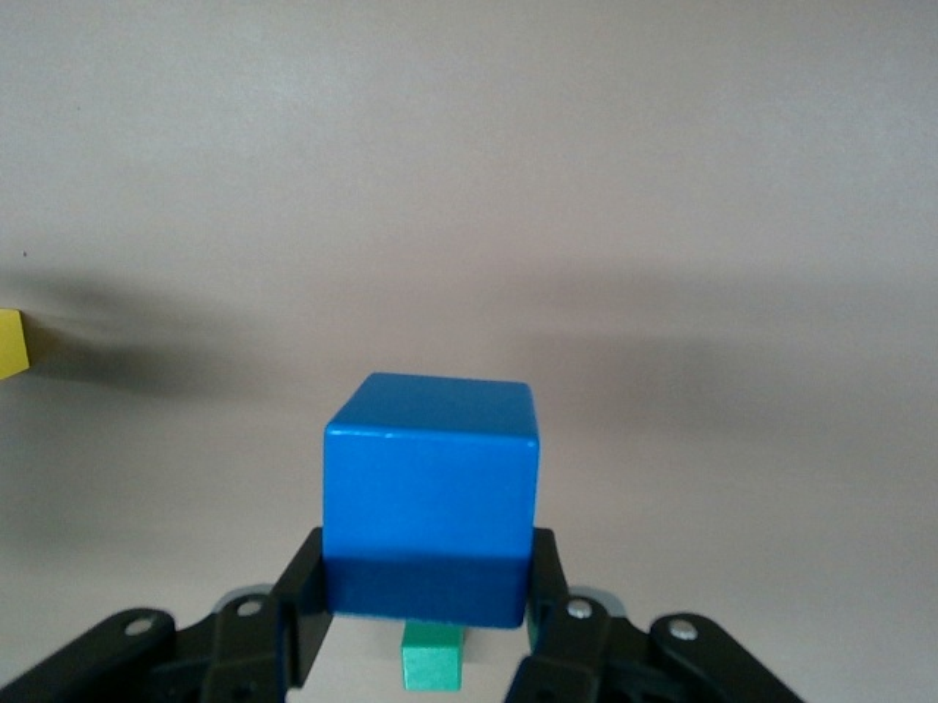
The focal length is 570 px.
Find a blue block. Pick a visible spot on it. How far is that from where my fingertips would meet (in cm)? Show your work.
Where the fingertips would meet: at (435, 560), depth ≈ 16.4 cm
Blue block: at (428, 492), depth ≈ 13.4 cm
Forward = object depth - fingertip depth = 13.4 - 16.4 = -3.0 cm
Right of the fingertips ≈ 0.0 cm
Down from the fingertips ≈ -2.7 cm
Total distance = √(forward² + right² + down²) = √((-3.0)² + 0.0² + (-2.7)²) = 4.0 cm
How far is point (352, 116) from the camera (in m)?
0.396
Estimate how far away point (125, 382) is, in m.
0.464
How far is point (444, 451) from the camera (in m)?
0.133
